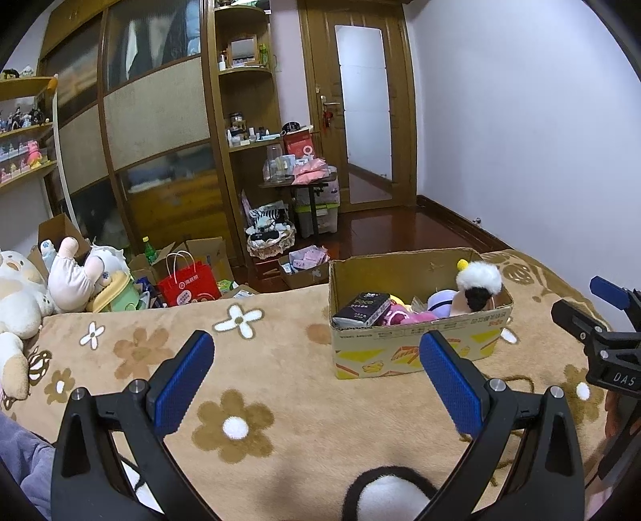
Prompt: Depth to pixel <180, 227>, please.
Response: 131.2 cm.

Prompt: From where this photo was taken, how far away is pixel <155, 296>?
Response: 81.5 cm.

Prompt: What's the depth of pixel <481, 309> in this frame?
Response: 26.4 cm.

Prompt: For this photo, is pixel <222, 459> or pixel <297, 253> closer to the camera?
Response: Pixel <222, 459>.

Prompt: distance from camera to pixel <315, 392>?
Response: 29.8 cm.

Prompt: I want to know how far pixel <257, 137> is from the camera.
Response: 130.5 cm.

